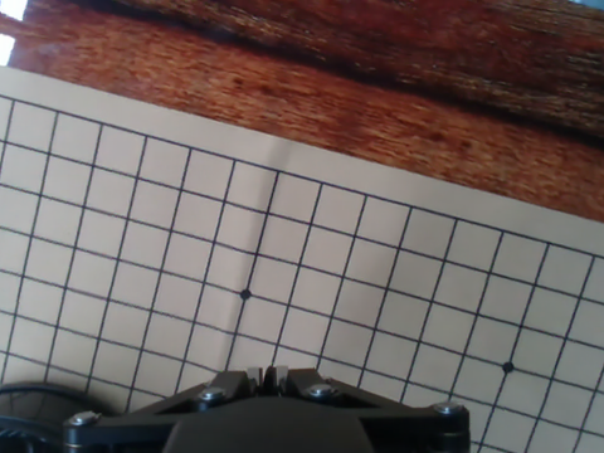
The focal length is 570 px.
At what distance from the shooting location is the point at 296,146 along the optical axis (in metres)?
0.290

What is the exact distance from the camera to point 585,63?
0.932 ft

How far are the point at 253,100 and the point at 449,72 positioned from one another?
9.8cm

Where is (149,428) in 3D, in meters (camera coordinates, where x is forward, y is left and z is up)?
(0.113, 0.030, -0.040)

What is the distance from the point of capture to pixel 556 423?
308 millimetres

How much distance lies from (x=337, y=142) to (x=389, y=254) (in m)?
0.064

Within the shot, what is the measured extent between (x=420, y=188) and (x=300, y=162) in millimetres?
63

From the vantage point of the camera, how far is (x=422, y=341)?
30.3 cm

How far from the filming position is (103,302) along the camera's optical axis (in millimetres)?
303

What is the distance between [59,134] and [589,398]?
1.012ft

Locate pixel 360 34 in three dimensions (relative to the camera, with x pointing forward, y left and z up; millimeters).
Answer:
(283, -29, 95)

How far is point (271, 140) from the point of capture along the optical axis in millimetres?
290

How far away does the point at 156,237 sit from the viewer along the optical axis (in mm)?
298

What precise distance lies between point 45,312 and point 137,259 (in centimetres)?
5.9

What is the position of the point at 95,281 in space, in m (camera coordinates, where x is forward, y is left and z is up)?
(0.301, 0.111, -0.029)

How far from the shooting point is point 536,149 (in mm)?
290

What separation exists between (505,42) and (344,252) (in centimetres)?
13.0

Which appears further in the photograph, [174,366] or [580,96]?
[174,366]

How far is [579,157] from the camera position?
0.951 feet
